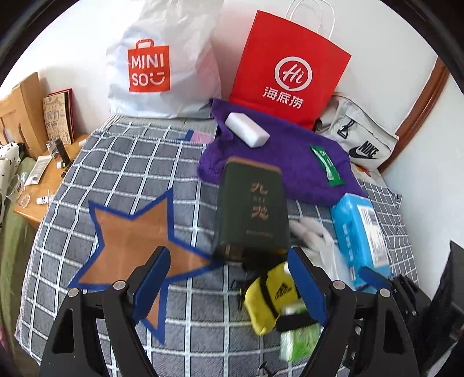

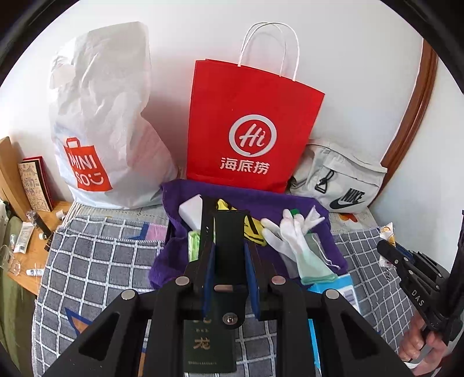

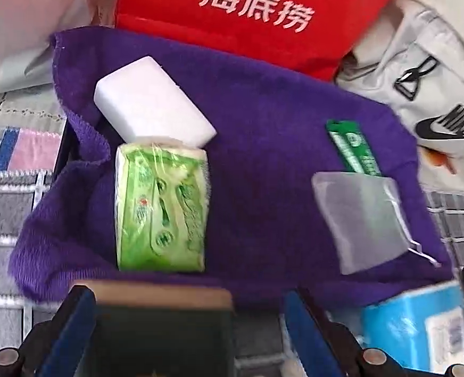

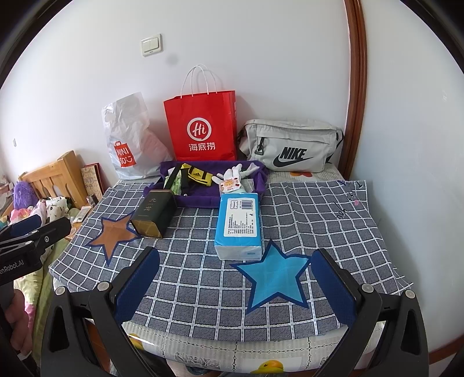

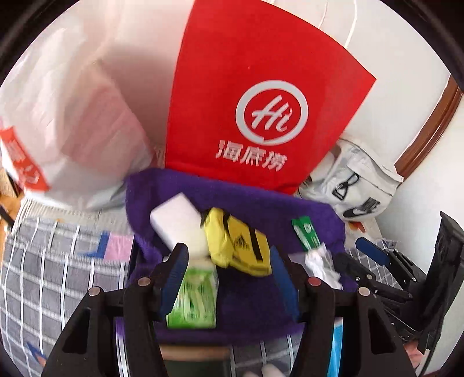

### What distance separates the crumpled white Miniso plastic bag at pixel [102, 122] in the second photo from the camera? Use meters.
0.167 meters

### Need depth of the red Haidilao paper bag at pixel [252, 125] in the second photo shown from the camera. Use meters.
0.281 meters

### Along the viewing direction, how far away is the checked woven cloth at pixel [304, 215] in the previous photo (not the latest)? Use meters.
0.443 meters

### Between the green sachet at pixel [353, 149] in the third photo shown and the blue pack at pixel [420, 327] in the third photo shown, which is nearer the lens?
the blue pack

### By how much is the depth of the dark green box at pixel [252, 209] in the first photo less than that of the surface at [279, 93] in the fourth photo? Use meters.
0.397 meters

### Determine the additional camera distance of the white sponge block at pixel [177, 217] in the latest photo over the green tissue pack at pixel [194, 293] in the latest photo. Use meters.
0.043 meters

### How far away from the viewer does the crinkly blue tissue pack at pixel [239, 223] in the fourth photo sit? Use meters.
0.363 meters

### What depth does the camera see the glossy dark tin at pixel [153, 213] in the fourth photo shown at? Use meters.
0.389 meters

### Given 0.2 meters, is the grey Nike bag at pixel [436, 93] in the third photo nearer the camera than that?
no

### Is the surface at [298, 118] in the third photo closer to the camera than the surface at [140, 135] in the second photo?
no

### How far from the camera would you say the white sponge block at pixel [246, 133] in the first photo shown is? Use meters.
0.315 meters

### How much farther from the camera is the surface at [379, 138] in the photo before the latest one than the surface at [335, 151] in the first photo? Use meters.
0.063 meters

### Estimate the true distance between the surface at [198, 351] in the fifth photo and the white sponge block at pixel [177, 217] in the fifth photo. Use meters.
0.142 meters

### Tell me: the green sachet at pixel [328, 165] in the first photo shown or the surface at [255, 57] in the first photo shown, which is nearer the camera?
the surface at [255, 57] in the first photo shown

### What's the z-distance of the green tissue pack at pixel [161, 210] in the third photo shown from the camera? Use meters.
0.178 meters

